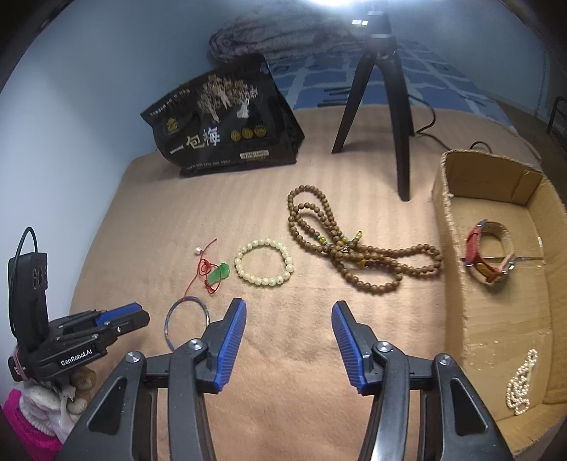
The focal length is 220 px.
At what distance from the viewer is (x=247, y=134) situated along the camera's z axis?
268 millimetres

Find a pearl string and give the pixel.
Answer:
[520, 383]

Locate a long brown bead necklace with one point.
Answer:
[354, 251]

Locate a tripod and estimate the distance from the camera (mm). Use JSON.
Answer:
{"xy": [400, 109], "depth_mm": 160}

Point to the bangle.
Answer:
[186, 298]

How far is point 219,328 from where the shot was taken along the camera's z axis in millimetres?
90

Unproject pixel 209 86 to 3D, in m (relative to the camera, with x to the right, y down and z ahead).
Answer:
(-0.099, -0.209, 0.217)

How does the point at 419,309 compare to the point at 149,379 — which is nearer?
the point at 149,379

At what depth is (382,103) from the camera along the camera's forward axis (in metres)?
0.333

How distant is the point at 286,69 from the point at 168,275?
0.760 metres

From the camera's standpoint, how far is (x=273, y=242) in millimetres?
232

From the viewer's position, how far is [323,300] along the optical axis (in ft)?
0.624

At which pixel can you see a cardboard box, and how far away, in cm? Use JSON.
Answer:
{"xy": [450, 248], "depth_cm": 13.3}

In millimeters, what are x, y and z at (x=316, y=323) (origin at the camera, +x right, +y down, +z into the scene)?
(27, 68, 182)

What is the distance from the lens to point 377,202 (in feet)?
0.732

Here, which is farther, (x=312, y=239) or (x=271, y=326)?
(x=312, y=239)

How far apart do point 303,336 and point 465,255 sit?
0.172m

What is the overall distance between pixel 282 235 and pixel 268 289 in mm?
61

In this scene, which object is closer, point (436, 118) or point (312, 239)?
point (312, 239)

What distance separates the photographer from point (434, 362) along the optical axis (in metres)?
0.063

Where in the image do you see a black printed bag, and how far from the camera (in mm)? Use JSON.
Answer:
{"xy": [227, 134], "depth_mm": 277}

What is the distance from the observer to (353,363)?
2.93 inches

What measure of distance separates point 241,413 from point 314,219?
0.700 feet
